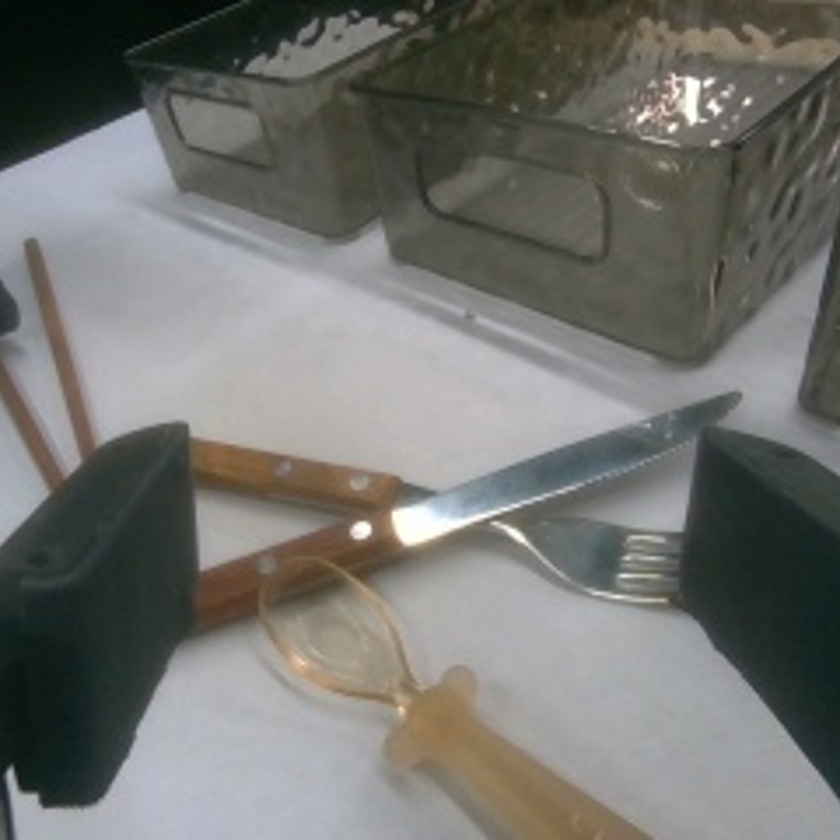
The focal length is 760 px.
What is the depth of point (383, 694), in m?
0.18
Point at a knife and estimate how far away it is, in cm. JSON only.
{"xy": [362, 540], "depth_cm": 21.0}
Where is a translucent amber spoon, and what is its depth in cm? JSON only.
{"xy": [330, 624], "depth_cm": 20.5}
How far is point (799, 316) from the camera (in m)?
0.26
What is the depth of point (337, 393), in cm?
27.8
